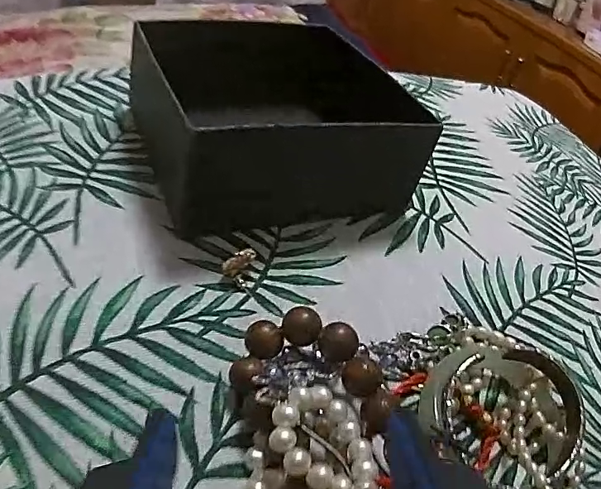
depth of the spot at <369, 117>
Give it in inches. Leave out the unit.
11.5
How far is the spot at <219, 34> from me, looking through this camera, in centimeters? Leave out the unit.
28.5
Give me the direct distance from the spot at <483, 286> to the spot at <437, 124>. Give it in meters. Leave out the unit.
0.084
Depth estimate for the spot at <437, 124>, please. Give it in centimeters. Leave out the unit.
23.8
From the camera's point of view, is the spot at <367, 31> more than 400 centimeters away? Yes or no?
No.
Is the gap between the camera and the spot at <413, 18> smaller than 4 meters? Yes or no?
Yes.
